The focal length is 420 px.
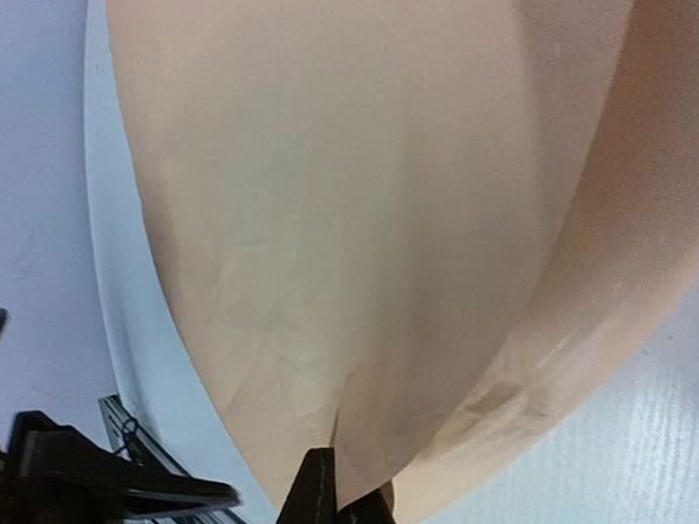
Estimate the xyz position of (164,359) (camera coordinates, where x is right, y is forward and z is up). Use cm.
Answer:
(-18.7, 39.3, -10.0)

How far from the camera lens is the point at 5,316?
0.478m

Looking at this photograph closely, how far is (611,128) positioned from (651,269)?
1.66 inches

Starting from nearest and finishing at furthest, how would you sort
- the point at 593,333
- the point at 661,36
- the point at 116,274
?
the point at 661,36 → the point at 593,333 → the point at 116,274

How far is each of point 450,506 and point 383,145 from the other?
6.40 inches

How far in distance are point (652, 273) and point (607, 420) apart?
2.10 inches

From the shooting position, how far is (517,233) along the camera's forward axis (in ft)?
0.428

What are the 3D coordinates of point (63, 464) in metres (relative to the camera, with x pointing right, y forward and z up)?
(-0.120, 0.136, -0.087)

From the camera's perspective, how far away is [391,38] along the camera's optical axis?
0.494ft

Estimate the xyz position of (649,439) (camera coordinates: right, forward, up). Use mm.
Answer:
(101, 109, -60)

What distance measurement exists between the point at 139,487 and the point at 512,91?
0.200 m

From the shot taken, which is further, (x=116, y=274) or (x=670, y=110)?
(x=116, y=274)

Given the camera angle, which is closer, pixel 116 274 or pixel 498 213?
pixel 498 213

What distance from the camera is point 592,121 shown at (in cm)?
10.6

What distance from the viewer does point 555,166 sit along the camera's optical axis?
0.384ft

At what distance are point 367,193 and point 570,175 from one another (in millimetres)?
83

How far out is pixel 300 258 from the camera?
0.209 metres

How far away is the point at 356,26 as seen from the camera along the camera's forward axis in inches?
6.34

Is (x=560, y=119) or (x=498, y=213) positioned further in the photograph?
(x=498, y=213)

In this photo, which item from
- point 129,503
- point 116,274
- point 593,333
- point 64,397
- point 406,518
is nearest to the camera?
point 406,518

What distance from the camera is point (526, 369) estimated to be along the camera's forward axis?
0.134 metres

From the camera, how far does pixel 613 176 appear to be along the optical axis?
0.104 m
